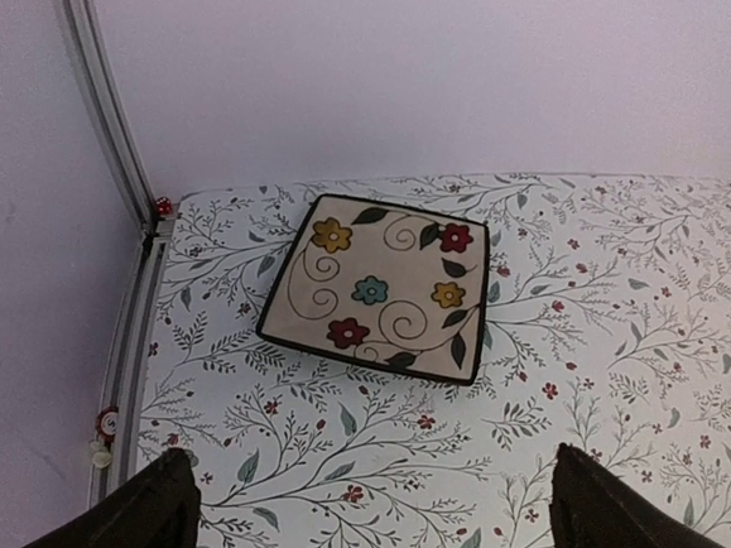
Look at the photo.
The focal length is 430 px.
The point at (558, 350) is at a depth of 41.1 centimetres.
The point at (216, 124) lies at roughly 47.4 centimetres from the camera.
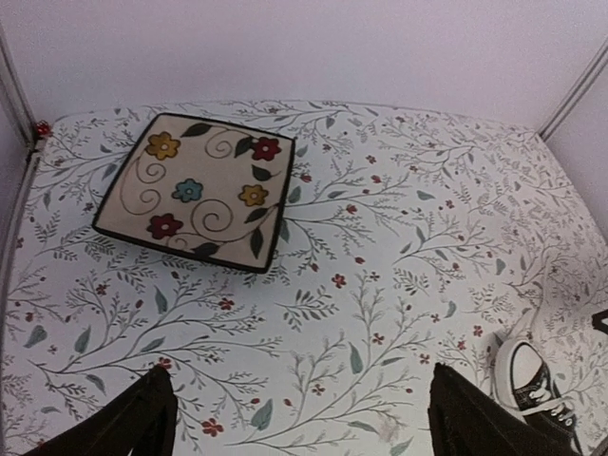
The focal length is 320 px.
The point at (477, 431) is at a depth of 6.1 centimetres.
The point at (444, 97) lies at roughly 58.4 centimetres from the camera.
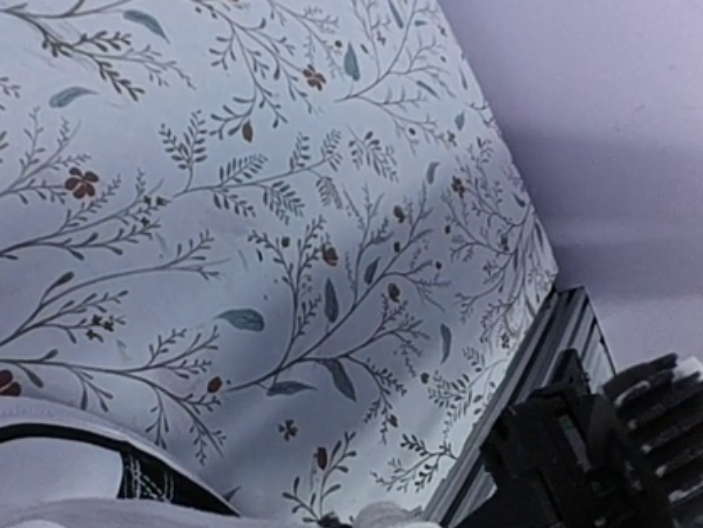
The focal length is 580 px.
The point at (160, 201) is at a depth of 23.9 centimetres.
The point at (324, 235) lies at roughly 31.6 centimetres from the camera.
